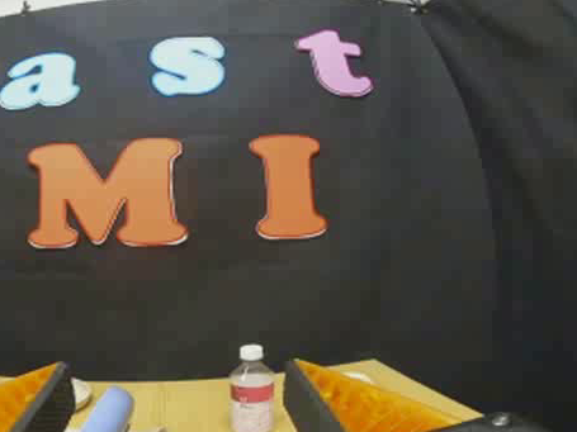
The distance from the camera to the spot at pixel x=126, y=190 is 79.9 cm.
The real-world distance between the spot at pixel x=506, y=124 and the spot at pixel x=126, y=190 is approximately 88.0 cm.
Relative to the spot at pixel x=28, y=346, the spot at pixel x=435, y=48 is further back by 23.8 cm.
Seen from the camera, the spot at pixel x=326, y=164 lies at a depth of 89.2 cm.
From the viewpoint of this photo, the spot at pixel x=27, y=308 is 73.5 cm away.
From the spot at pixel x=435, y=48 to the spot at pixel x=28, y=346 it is 128.4 cm.
